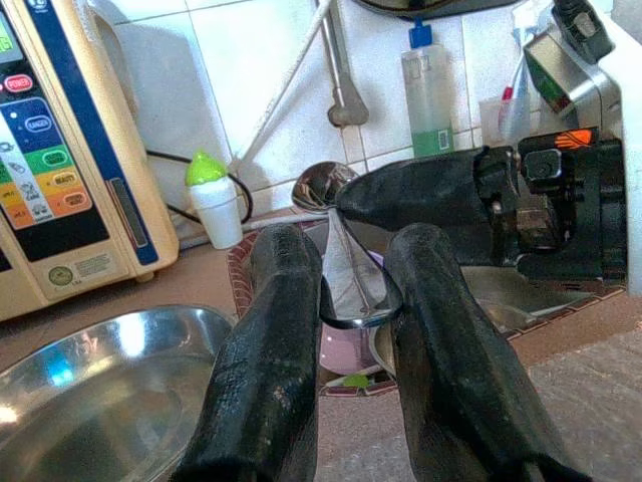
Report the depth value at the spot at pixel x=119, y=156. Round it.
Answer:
It's about 15 inches away.
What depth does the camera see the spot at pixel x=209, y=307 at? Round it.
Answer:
The spot at pixel x=209, y=307 sits about 11 inches away.
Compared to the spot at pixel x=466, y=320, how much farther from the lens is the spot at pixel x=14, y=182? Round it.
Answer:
Approximately 11 inches.
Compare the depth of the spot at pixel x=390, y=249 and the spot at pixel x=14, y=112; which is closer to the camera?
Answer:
Looks like the spot at pixel x=390, y=249.
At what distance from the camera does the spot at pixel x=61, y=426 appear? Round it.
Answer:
Its depth is about 10 inches.
